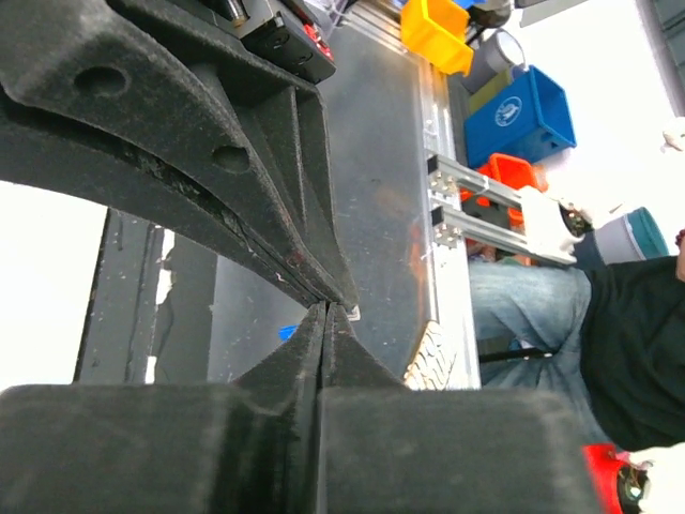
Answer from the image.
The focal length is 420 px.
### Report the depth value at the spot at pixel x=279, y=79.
4.7 inches

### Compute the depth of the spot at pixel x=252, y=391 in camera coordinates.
2.9 inches

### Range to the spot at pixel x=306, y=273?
5.3 inches

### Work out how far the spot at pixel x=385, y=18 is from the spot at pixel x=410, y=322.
25.3 inches

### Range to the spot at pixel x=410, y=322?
26.3 inches

